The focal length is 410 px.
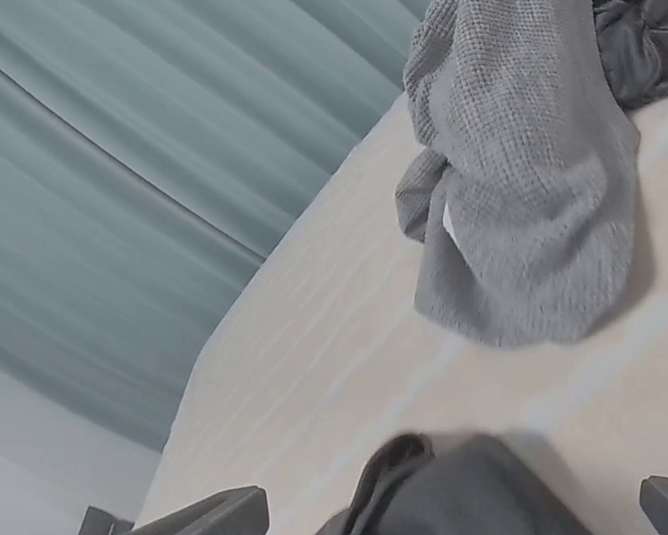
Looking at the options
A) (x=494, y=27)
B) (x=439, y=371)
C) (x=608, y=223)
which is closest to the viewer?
(x=608, y=223)

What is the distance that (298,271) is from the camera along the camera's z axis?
0.73 meters

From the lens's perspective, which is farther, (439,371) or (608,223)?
(439,371)

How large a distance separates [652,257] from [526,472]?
0.10m

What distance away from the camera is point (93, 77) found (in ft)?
4.26

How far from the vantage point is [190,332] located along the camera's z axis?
1.81 m

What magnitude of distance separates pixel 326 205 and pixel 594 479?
2.704ft

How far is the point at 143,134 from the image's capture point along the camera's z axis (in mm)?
1389

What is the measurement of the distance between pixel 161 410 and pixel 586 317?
2.37 metres

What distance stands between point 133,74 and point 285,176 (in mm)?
624

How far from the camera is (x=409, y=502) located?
15.1 cm

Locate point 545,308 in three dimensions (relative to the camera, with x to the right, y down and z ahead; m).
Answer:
(0.078, 0.015, 0.138)

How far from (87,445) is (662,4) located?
2831mm

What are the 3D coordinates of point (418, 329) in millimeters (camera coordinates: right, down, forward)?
(54, 41, 262)

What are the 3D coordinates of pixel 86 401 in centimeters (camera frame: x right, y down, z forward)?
(-141.5, 71.3, 216.0)

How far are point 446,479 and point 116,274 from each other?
1.82 m

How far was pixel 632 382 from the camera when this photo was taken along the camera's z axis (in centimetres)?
11.5

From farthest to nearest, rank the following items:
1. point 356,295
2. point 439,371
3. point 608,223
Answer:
point 356,295 > point 439,371 > point 608,223

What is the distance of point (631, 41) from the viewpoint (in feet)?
0.55

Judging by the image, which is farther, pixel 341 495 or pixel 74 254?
pixel 74 254

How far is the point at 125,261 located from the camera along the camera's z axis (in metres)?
1.66

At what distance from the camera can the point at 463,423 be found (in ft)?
0.58

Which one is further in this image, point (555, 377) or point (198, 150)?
point (198, 150)
